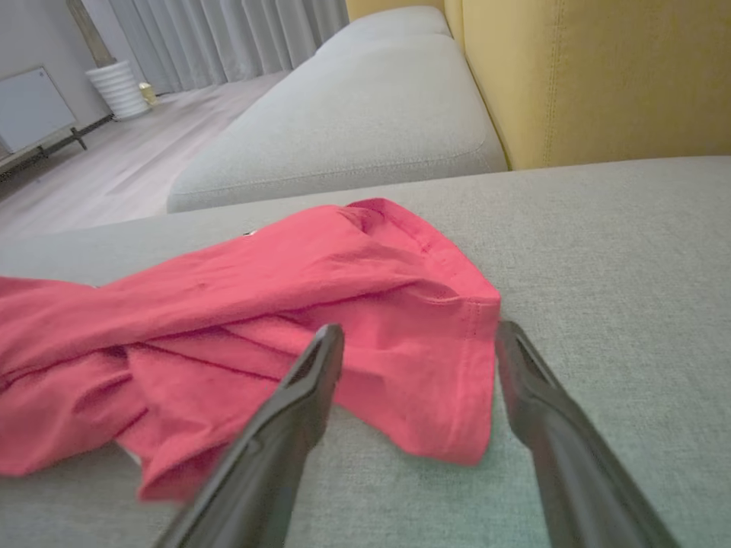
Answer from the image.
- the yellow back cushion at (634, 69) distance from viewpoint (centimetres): 39.0
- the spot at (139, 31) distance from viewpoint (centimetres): 356.6
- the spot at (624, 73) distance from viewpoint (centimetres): 39.4
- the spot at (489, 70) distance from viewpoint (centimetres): 74.6
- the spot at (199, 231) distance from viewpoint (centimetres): 39.7
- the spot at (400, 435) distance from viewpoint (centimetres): 15.4
